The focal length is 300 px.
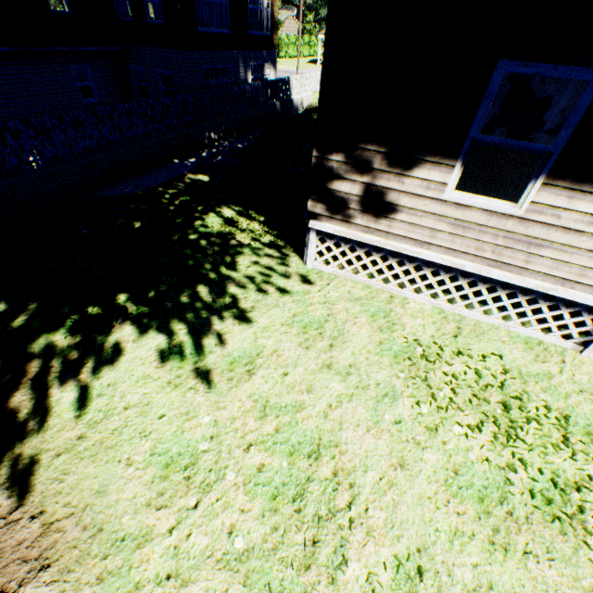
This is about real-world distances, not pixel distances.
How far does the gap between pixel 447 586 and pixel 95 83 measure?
23252 millimetres

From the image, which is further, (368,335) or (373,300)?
(373,300)

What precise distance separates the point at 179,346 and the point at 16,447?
201 cm

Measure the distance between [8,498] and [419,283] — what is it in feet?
20.0

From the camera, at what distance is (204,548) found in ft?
9.04

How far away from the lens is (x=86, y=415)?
11.8 feet

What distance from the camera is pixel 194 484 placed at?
10.3ft

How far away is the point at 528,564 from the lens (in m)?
2.83

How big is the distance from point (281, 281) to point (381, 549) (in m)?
4.16

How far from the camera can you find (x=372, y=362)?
4.47 meters

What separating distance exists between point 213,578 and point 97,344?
3.34 metres

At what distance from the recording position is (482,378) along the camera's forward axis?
14.4ft

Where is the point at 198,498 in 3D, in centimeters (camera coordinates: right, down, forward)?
(-100, 208, 304)

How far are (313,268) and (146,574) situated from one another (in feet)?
16.3

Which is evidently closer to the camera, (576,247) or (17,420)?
(17,420)

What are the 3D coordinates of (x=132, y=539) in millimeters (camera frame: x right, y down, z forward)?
(-1528, 2272, 2770)

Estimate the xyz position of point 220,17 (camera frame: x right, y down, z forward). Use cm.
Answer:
(-566, -2095, 2223)

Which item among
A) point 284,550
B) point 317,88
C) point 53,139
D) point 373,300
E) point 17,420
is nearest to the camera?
point 284,550

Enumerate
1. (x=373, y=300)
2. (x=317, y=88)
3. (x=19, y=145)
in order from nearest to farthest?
(x=373, y=300), (x=19, y=145), (x=317, y=88)

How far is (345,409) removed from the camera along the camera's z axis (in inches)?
153

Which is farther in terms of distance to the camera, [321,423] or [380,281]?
[380,281]

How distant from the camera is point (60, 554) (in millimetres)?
2660

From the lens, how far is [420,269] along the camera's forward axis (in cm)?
641
